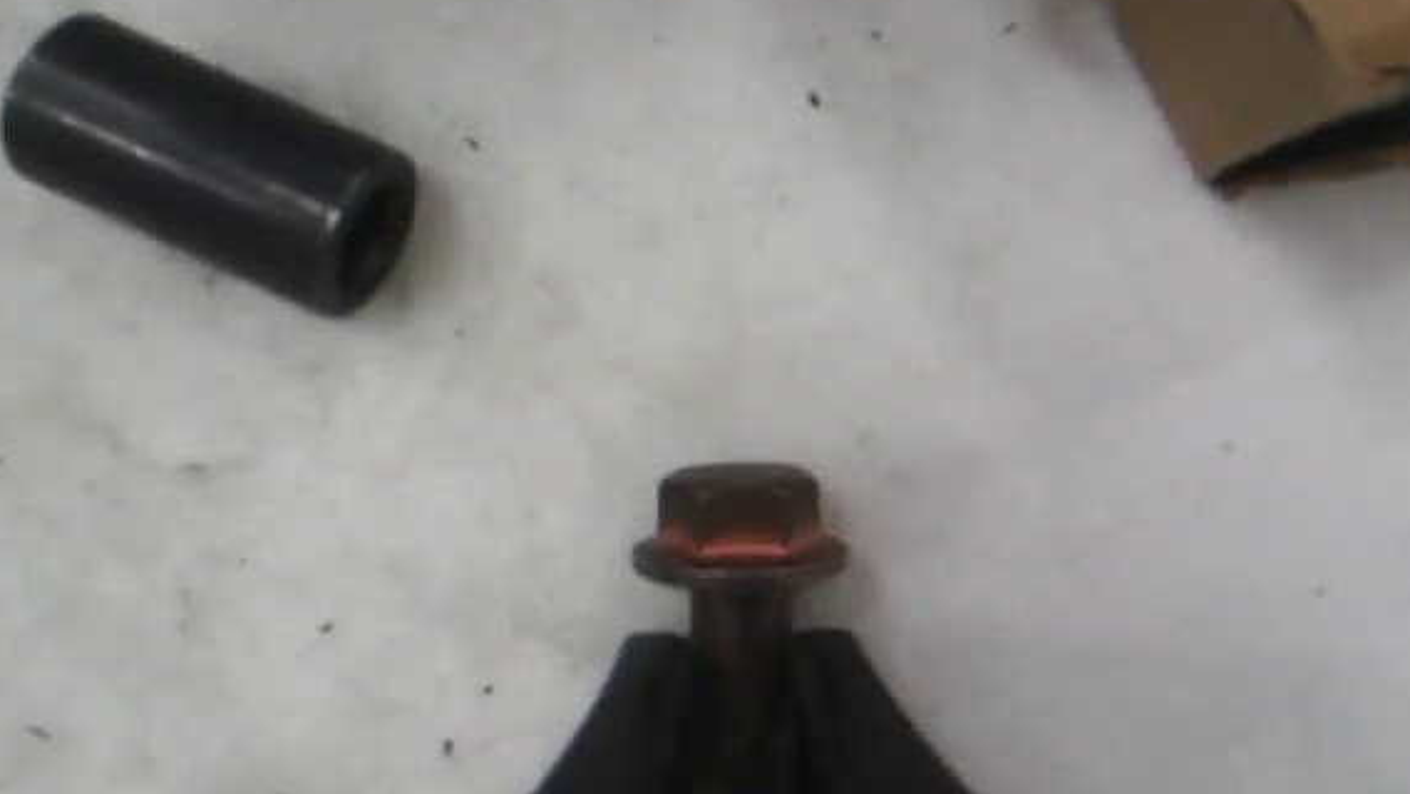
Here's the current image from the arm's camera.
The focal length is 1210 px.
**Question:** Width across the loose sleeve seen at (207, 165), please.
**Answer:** I'd estimate 1.7 centimeters.

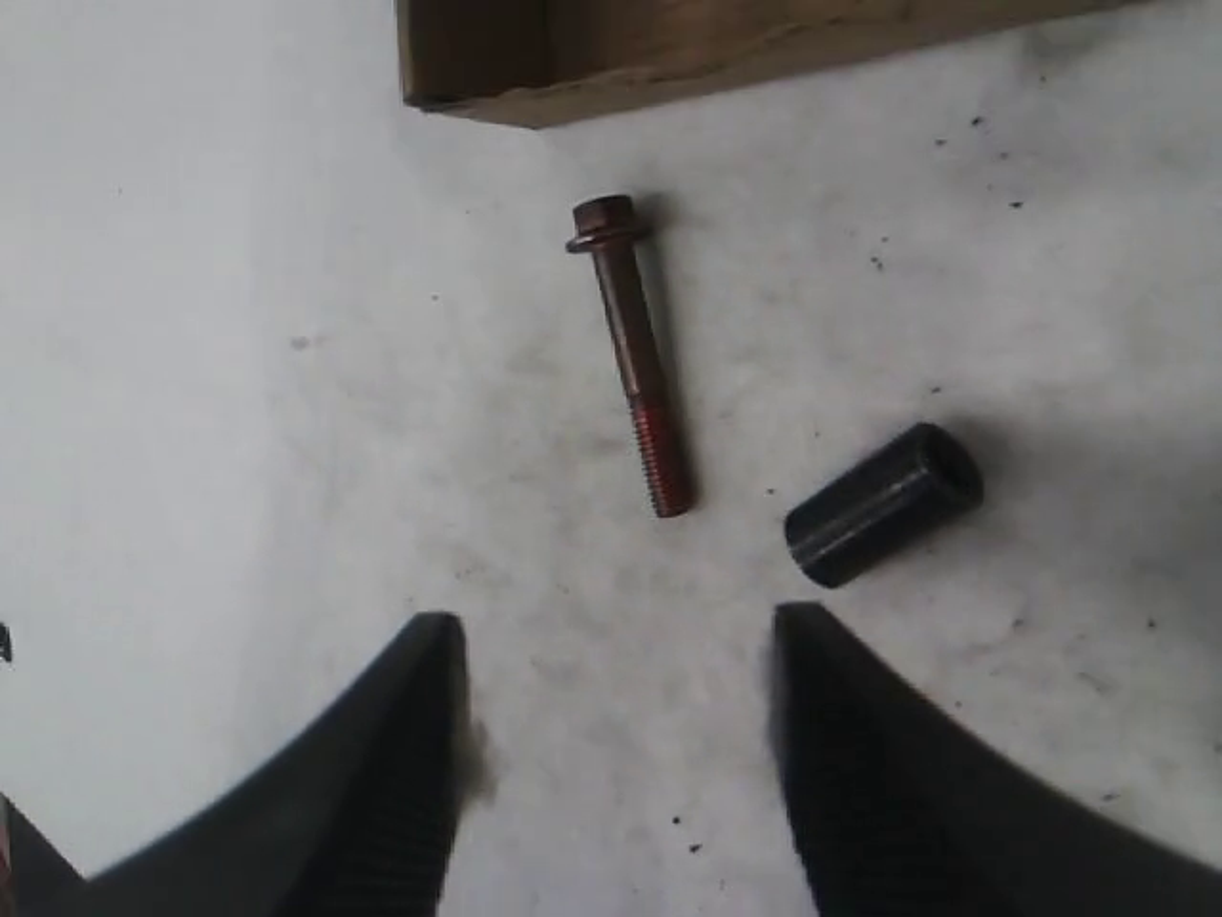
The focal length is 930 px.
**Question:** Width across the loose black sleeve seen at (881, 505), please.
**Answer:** I'd estimate 1.7 centimeters.

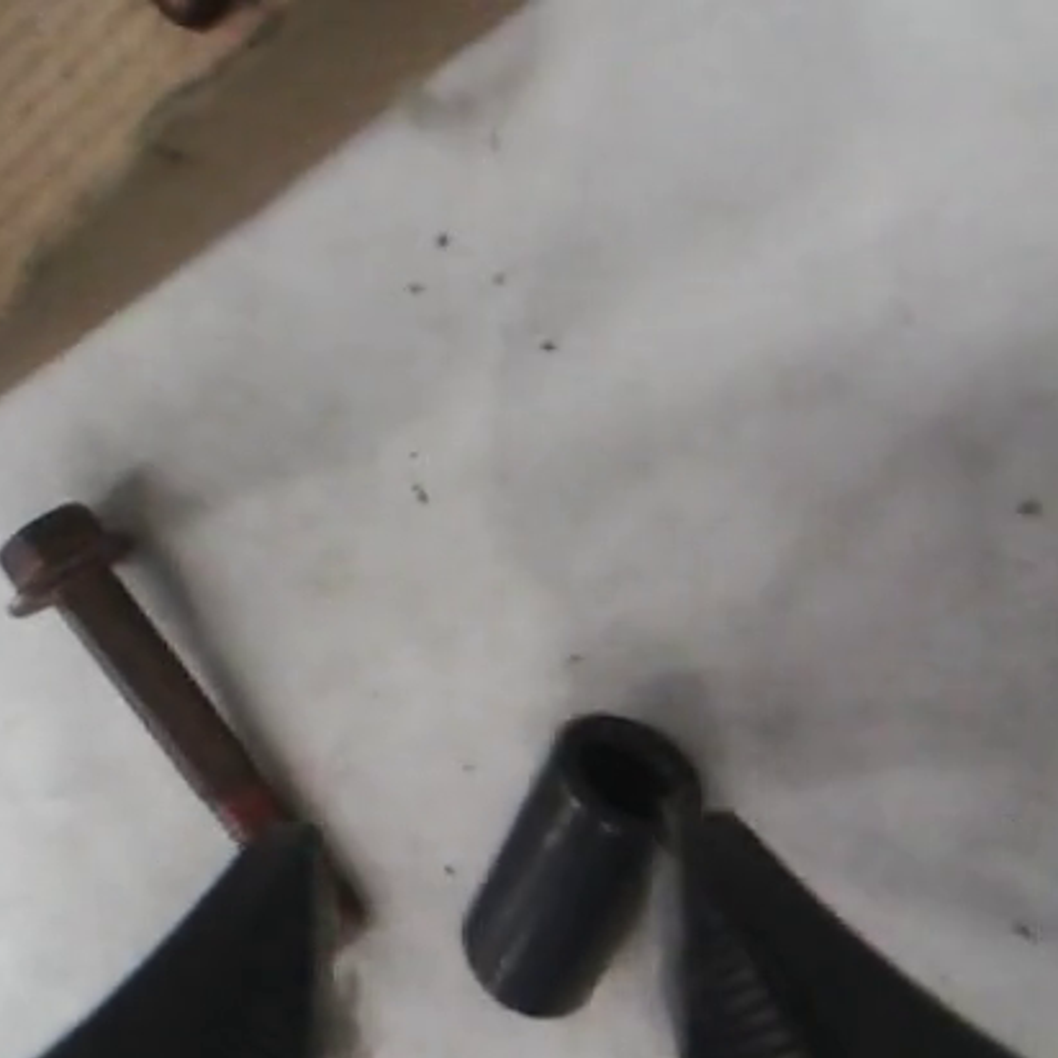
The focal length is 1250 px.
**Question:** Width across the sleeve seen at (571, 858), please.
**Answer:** I'd estimate 1.7 centimeters.

